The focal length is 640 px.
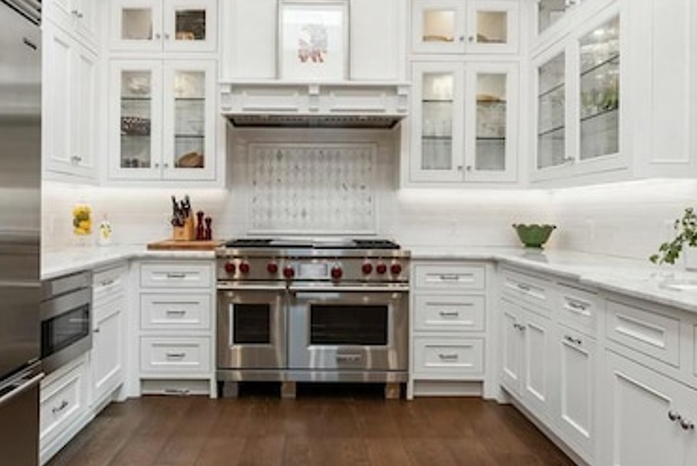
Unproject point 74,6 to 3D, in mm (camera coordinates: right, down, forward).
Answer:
(-1623, -1337, 3671)

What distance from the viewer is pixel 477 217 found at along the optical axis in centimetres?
473

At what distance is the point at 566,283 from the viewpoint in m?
2.96

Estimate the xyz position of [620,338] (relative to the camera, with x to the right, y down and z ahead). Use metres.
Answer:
(0.99, 0.38, 2.41)

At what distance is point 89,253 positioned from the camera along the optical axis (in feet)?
11.7

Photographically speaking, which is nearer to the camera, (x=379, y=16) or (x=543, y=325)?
(x=543, y=325)

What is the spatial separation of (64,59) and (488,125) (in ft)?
9.04

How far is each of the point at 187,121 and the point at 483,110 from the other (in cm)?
204

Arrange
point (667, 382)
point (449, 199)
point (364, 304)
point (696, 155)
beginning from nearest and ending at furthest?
point (667, 382) < point (696, 155) < point (364, 304) < point (449, 199)

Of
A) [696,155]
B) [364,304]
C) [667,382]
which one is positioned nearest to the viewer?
[667,382]

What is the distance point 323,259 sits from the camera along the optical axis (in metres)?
3.95

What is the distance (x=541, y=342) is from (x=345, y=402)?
1250 millimetres

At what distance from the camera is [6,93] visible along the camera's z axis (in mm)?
2003

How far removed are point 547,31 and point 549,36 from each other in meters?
0.07

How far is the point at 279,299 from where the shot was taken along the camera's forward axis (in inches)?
155

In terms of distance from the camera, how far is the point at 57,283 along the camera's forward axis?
2678 millimetres

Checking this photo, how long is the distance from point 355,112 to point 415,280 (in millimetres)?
1131

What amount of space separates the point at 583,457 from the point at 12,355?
2.32m

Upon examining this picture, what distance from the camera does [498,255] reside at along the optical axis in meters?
3.92

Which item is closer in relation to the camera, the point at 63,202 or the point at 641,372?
the point at 641,372

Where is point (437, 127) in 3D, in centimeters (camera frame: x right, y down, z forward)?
(61, -73, 445)

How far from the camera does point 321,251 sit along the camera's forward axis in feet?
12.9
